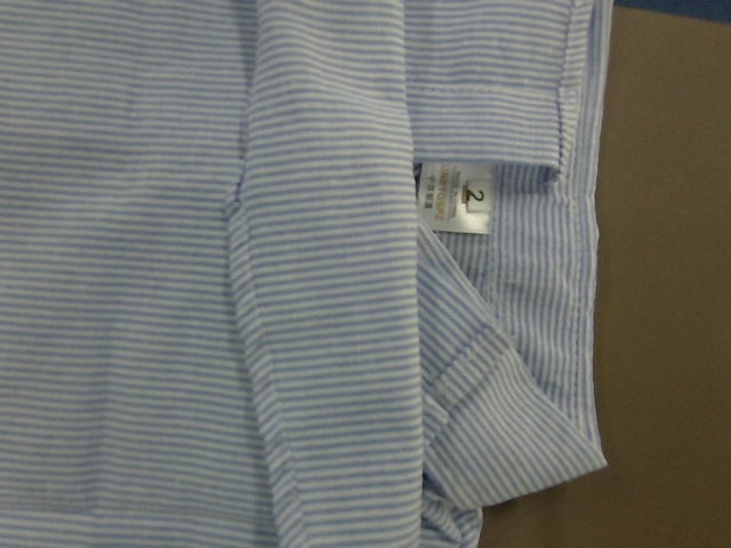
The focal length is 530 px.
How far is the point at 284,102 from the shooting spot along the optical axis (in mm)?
144

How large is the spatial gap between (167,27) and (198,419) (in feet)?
0.360

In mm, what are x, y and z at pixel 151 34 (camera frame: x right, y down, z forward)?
(-61, -67, 149)

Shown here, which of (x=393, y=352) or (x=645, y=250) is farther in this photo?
(x=645, y=250)

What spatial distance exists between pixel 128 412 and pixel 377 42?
12.4cm

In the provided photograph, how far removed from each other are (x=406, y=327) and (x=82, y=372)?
87 mm

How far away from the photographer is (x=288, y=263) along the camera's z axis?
5.50 inches

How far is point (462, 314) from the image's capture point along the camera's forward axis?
0.498 ft

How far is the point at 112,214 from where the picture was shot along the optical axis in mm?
142

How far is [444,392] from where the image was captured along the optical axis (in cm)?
14.9

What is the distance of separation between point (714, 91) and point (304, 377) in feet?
0.531

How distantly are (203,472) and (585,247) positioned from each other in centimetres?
12.9

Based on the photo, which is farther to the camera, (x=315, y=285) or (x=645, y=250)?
(x=645, y=250)

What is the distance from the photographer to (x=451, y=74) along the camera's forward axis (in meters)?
0.163

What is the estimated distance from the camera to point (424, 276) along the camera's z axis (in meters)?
0.153

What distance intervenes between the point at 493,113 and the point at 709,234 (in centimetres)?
8.3

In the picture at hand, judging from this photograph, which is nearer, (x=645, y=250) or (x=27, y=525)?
(x=27, y=525)

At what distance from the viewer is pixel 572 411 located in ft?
0.524

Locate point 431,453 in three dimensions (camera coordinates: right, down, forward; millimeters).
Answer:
(18, 51, 149)

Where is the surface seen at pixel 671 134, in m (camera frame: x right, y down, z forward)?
(0.099, -0.045, 0.171)

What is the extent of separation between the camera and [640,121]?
17.0cm
